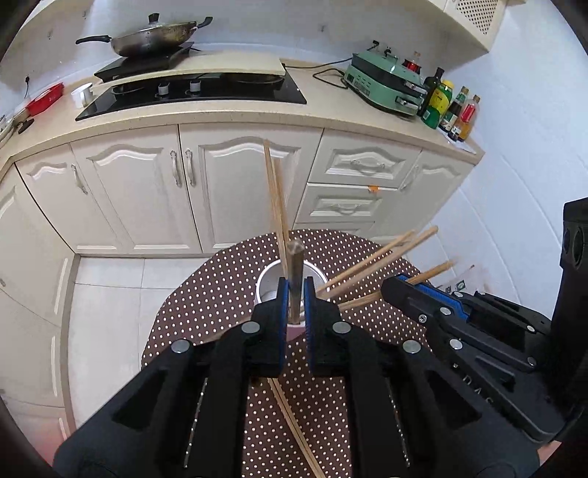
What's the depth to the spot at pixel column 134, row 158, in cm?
Depth: 52.6 cm.
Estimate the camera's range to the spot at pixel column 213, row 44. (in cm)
The depth is 71.1 cm.
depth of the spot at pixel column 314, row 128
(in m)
About 0.588 m.
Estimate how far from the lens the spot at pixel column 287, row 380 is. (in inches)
About 10.1 in.
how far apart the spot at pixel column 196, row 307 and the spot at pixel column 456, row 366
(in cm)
Straight line: 31.8 cm.
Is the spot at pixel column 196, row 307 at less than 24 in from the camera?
Yes
